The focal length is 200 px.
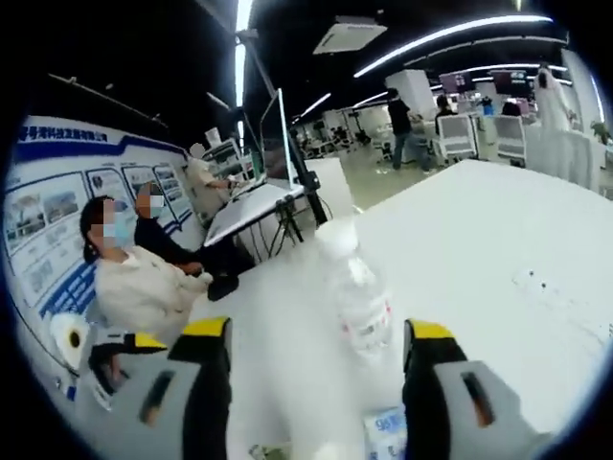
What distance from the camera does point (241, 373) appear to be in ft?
0.788

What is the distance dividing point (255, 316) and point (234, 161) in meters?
4.770

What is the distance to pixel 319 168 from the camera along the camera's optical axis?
1.880m

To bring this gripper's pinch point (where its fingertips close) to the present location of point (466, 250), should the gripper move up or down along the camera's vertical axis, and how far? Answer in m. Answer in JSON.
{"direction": "up", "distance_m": 0.023}

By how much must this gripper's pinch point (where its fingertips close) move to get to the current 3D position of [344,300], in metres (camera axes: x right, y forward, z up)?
(0.013, 0.035, -0.002)

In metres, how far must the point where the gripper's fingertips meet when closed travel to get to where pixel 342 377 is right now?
0.143

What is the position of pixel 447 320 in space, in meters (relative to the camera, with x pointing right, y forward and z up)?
(0.175, 0.205, -0.116)

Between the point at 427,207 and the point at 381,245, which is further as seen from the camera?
the point at 427,207

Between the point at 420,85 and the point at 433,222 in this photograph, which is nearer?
the point at 433,222

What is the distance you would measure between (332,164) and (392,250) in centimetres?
168.6

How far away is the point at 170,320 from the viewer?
49.5 cm

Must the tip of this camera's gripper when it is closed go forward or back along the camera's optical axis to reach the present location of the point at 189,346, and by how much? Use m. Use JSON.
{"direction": "back", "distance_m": 0.065}

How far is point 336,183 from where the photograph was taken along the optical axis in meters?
1.993

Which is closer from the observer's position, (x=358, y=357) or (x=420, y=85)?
(x=358, y=357)

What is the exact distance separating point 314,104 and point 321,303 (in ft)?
18.815

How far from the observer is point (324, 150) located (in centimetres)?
531.3

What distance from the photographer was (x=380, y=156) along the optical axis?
4.372 m

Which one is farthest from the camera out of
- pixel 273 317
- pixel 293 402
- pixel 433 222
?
pixel 433 222

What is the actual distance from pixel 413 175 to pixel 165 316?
355.8 centimetres

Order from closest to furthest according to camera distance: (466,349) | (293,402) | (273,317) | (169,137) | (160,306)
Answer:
(466,349) < (293,402) < (273,317) < (160,306) < (169,137)

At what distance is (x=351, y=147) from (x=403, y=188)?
10.093 feet

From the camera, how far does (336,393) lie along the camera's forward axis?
181mm

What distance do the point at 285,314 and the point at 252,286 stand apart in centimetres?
15.6

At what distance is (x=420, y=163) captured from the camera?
308.0cm

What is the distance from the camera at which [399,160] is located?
3.493 metres

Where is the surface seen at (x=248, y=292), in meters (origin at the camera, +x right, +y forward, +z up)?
(-0.154, 0.431, -0.138)

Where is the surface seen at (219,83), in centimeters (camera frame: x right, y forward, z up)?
(-182.1, 272.1, 284.3)
